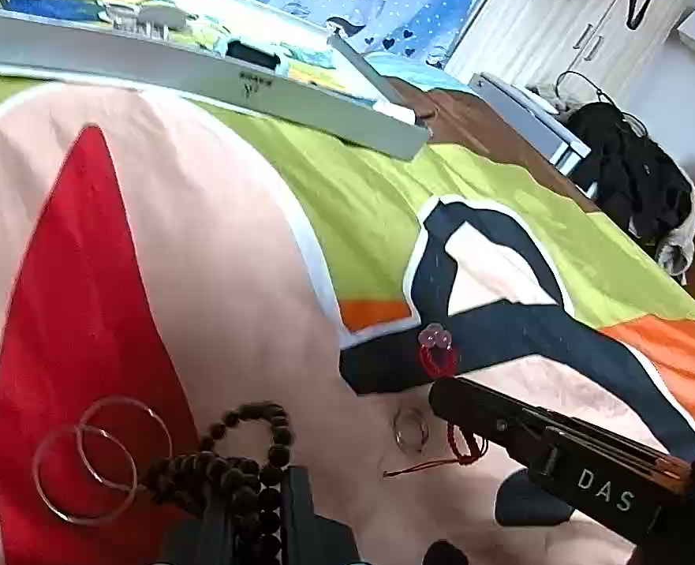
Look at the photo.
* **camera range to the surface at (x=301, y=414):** 25.5 cm
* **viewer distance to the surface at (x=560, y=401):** 36.2 cm
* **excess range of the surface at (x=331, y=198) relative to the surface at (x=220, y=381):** 8.2 cm
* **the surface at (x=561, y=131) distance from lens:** 96.7 cm
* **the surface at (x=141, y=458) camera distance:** 18.8 cm
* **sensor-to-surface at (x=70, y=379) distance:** 18.5 cm
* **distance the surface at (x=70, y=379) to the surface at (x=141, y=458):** 4.8 cm
